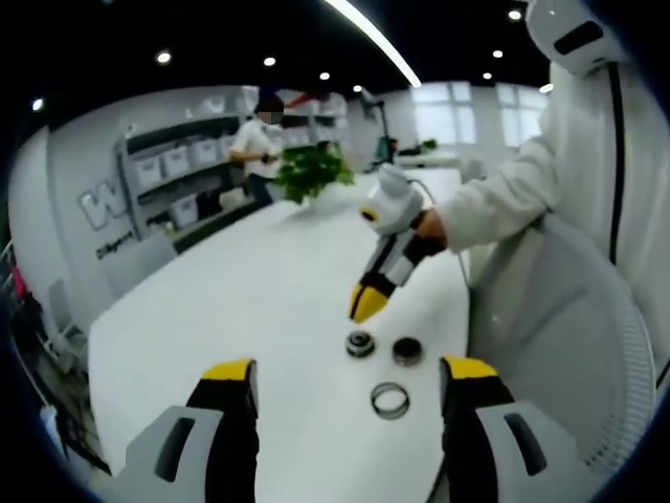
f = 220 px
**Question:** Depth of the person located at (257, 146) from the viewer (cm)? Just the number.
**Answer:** 167.0

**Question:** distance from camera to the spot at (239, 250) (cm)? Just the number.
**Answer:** 76.9

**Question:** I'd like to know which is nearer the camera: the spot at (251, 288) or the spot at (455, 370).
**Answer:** spot at (455, 370)

